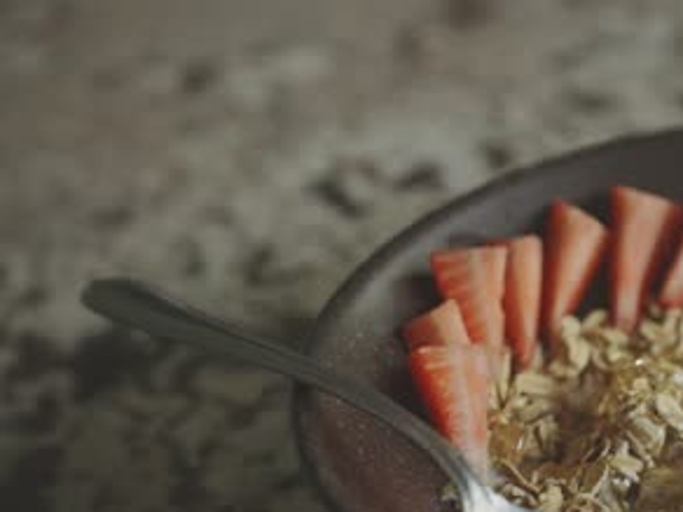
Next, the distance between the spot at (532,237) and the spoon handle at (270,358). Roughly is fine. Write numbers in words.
seventy-eight millimetres
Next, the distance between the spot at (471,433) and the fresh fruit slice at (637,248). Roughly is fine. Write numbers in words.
sixty-nine millimetres
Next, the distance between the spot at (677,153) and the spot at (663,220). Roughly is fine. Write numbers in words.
eighteen millimetres
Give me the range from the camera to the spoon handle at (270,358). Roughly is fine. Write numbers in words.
four hundred twenty-one millimetres
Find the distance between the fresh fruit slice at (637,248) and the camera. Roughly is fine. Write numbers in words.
four hundred seventy-one millimetres
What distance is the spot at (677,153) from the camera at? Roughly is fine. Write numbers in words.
four hundred eighty-one millimetres
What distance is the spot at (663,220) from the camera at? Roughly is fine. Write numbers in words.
four hundred seventy-six millimetres
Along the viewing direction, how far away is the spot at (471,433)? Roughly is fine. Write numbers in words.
four hundred thirty millimetres
